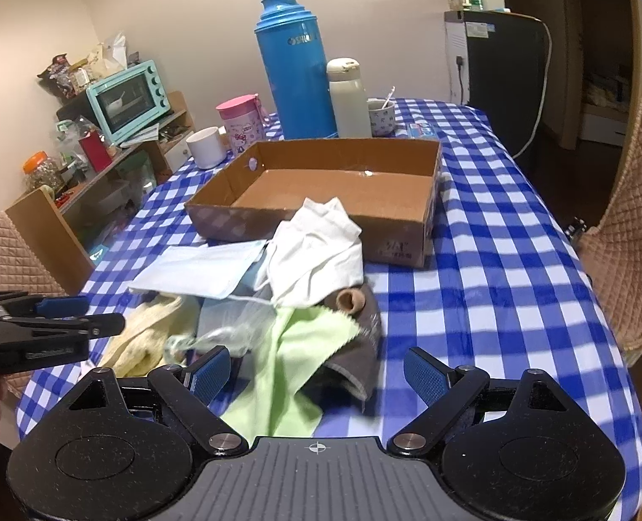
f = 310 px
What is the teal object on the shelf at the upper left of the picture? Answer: A small toaster oven or microwave
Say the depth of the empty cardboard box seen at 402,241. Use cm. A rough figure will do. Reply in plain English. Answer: 33cm or so.
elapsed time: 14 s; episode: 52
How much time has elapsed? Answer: The elapsed time is 14 seconds.
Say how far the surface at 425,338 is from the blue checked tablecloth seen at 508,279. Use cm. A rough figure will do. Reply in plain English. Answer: About 13cm apart.
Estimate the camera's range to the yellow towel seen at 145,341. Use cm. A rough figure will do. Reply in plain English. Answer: Close to 27cm.
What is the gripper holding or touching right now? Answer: The gripper is open and does not appear to be holding anything.
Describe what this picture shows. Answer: An open black gripper faces a table with a blue and white checked cloth, holding a pile of cloths and a face mask, an open cardboard box, and several cups and flasks.
